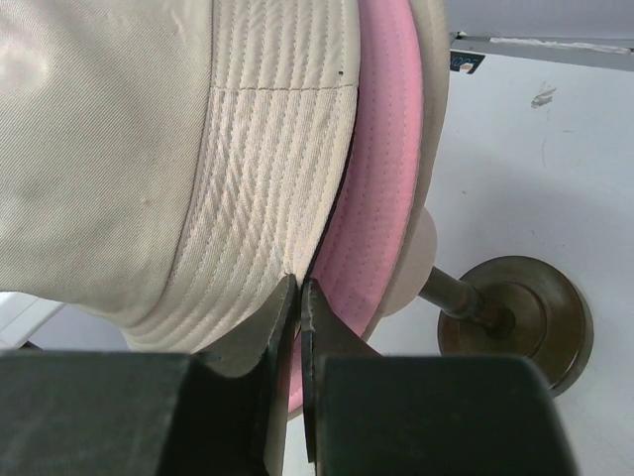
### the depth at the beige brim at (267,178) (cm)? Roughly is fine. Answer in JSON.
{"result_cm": 16}

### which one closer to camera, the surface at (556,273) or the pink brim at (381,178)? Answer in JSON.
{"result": "pink brim at (381,178)"}

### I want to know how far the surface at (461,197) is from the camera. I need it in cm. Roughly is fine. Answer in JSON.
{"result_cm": 54}

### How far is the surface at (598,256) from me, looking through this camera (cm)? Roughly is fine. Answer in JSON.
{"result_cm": 38}

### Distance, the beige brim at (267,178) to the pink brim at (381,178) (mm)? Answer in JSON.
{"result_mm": 48}

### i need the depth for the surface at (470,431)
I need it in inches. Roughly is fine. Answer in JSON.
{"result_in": 1}

